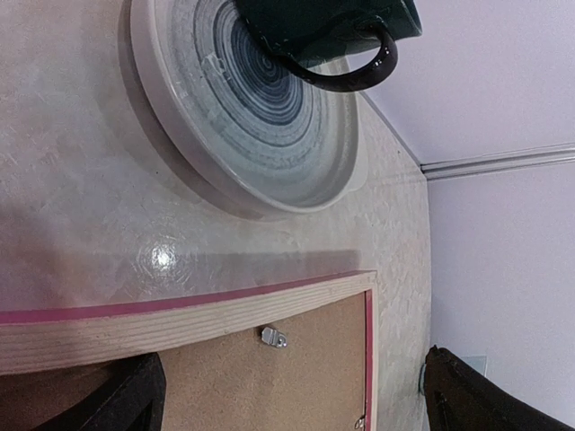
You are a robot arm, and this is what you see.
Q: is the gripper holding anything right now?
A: no, the black fingers look open with nothing held between them.
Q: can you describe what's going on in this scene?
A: a dark green mug sits on a round grey plate with a swirl pattern, on a shiny pale surface. closer to the camera is the back of a wooden frame with a brown board and small metal fittings. two black gripper fingers show at the bottom, and there's a plain pale wall off to the right.
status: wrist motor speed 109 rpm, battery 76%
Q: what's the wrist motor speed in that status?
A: 109 rpm
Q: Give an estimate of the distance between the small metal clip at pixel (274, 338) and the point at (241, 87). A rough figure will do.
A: about 129 mm
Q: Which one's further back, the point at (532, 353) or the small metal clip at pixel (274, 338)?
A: the point at (532, 353)
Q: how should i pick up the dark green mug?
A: by its handle, keeping it upright
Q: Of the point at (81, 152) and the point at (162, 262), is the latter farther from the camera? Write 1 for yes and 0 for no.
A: 1
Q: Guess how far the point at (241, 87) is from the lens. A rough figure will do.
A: about 153 mm
